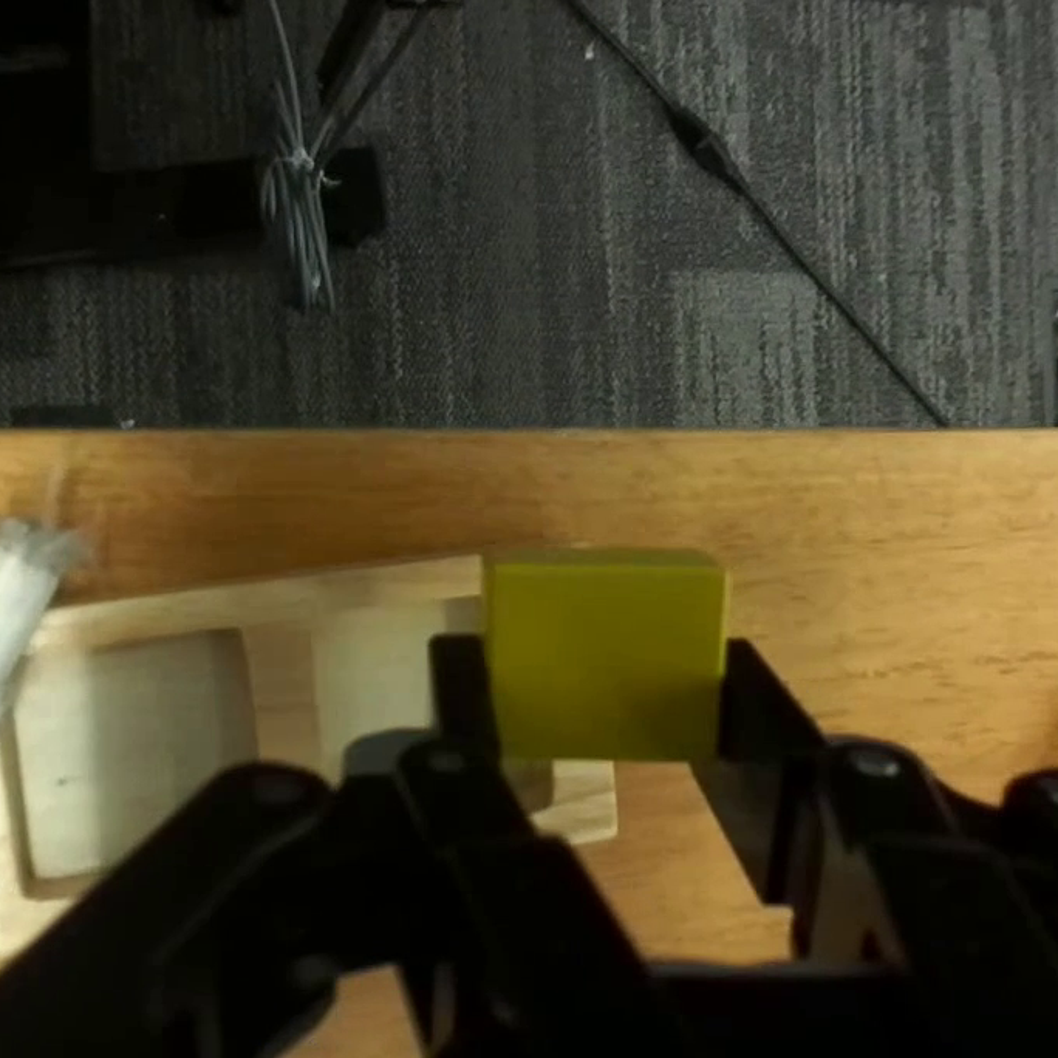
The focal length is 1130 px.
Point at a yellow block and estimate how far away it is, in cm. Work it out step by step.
Location: (608, 616)
Edge pixels: (486, 655), (724, 655)
Size in the image = 724 - 486 = 238 px
Actual size ≈ 3.2 cm
Distance = focal length · actual size / size in the image = 1130 · 3.2 / 238 = 15.2 cm
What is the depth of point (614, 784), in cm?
21.6
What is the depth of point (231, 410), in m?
1.08
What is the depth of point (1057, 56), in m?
1.30
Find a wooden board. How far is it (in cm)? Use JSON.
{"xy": [181, 682], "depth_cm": 19.0}
